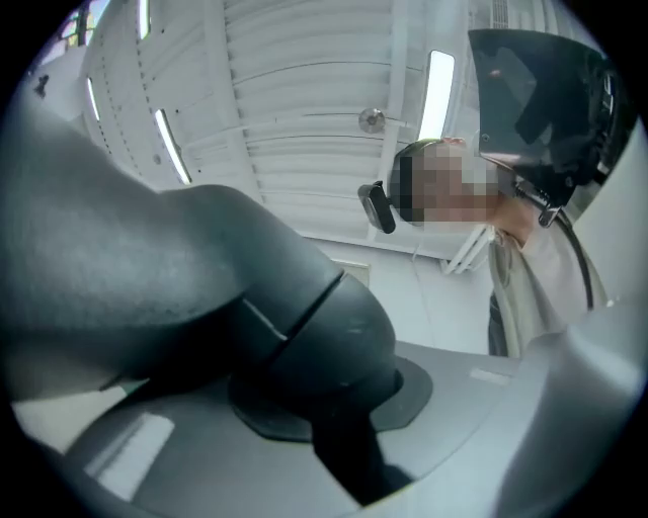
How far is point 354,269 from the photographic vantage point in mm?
2244

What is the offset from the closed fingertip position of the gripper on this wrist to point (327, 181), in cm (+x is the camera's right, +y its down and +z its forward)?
(5.6, -100.0, 169.4)

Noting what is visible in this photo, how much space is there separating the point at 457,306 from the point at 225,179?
3817mm

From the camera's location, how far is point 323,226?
2.39 m

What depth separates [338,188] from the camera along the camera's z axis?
1.84 m

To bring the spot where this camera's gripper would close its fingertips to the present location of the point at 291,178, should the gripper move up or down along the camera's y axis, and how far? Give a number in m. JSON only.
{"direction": "up", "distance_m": 1.096}

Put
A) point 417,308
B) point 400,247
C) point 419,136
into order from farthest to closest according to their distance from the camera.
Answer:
point 400,247 > point 417,308 > point 419,136

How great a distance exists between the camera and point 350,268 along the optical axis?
2.26m

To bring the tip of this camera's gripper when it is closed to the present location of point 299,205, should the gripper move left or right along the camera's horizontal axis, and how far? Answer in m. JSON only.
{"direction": "left", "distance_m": 0.355}

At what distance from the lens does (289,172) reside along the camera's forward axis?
1.82 meters

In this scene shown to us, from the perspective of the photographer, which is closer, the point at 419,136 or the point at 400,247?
the point at 419,136

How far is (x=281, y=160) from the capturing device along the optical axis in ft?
5.59

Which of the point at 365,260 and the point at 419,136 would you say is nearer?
the point at 419,136

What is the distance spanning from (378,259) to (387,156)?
1415 mm

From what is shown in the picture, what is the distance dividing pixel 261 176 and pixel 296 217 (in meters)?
0.80

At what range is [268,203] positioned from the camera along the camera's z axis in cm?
230.1

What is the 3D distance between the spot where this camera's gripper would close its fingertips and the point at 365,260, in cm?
221.2

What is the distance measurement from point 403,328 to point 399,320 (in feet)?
0.34

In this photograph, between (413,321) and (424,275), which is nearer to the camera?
(413,321)

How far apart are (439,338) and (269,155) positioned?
9.720 ft

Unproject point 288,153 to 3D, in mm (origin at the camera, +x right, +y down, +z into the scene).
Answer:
(-415, -1254, 1618)

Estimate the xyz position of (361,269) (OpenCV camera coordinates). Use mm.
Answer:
(587, 193, 2224)

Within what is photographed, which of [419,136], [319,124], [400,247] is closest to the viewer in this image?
[419,136]

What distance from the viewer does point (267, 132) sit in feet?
4.73

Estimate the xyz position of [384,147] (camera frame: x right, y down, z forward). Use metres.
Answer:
(0.582, -1.034, 1.200)

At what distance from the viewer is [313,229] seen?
7.865 feet

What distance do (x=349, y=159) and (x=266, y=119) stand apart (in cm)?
97.9
